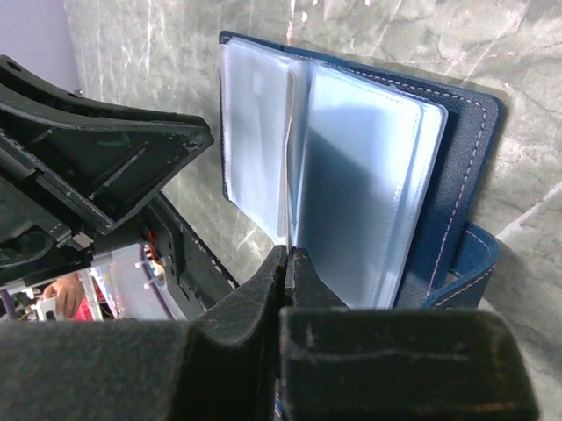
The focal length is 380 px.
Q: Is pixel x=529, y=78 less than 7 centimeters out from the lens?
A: No.
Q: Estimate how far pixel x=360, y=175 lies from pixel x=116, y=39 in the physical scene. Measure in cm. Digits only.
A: 34.5
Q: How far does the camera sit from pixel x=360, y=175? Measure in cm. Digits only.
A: 14.6
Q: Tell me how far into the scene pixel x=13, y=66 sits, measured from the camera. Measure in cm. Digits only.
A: 22.3
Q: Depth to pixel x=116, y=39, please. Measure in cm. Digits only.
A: 38.5
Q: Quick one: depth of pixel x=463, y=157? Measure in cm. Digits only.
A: 11.5
